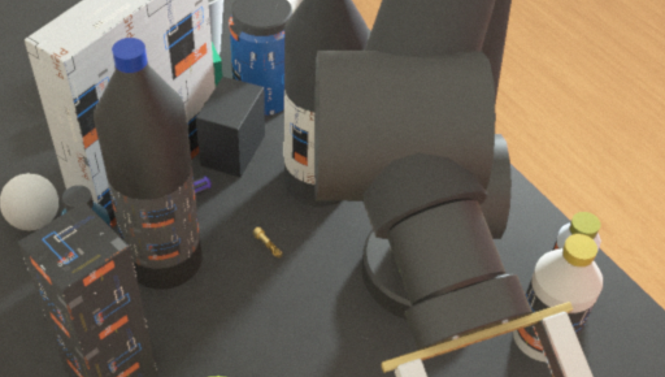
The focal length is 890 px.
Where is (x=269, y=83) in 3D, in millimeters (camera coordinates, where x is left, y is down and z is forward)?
(81, -133, 1139)

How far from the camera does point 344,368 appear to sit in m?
0.937

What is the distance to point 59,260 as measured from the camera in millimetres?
740

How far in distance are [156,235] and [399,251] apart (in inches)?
15.32

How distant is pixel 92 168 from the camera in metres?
0.961

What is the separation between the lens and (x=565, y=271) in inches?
34.14

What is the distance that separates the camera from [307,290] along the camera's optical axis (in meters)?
1.002

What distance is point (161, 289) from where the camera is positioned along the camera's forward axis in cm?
99.3

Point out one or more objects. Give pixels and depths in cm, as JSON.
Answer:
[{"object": "box", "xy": [231, 126], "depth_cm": 104.9}, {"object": "jar", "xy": [260, 43], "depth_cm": 108.9}, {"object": "bottle", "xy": [148, 169], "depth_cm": 84.6}]

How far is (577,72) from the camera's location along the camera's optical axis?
267.3 centimetres

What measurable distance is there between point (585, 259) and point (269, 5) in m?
0.499

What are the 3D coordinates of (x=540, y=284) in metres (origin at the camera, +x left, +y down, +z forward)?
(-0.204, 0.094, 0.885)

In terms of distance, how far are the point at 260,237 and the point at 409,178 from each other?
1.534 feet

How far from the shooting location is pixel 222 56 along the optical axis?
126.3cm

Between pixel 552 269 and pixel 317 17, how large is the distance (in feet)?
1.114
